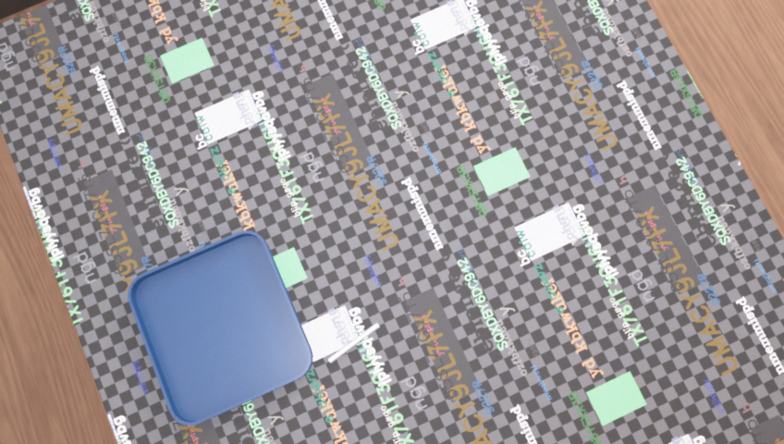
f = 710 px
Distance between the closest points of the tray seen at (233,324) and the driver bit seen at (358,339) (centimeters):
2.0
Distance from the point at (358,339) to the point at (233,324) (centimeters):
17.3
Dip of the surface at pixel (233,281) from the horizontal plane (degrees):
0
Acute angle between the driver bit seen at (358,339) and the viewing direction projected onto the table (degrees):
56
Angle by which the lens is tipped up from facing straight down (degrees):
11
